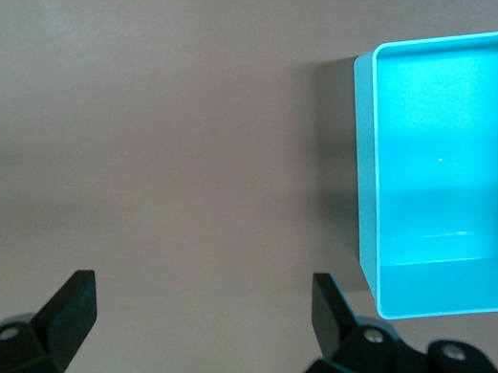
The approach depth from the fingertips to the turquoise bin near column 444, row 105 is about 33 cm.
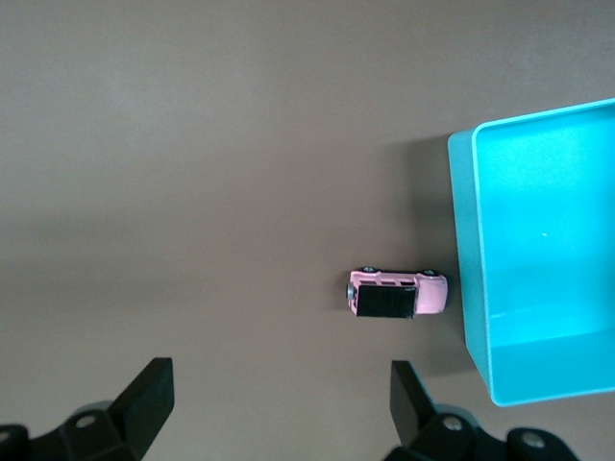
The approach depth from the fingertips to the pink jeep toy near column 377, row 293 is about 28 cm.
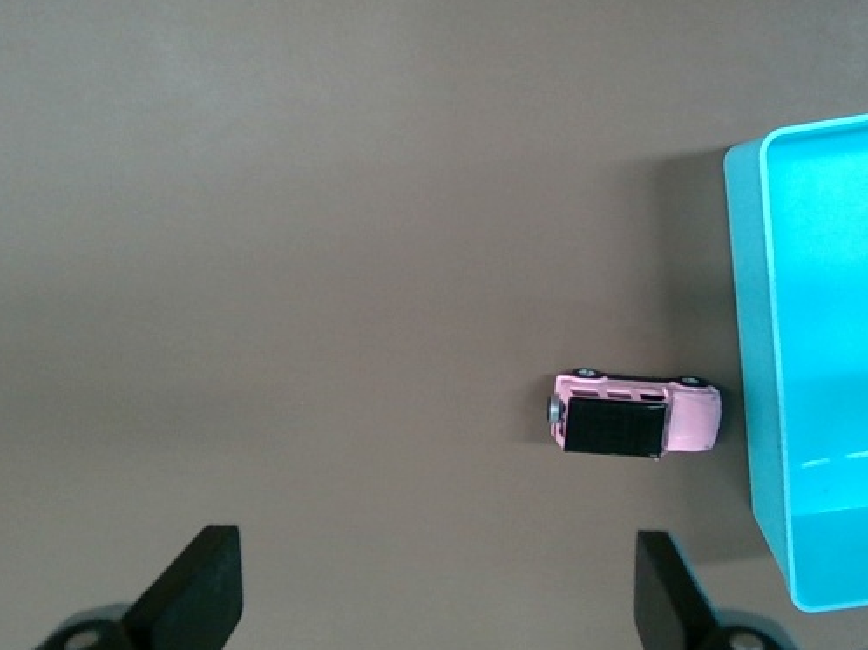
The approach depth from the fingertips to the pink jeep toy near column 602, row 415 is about 31 cm.
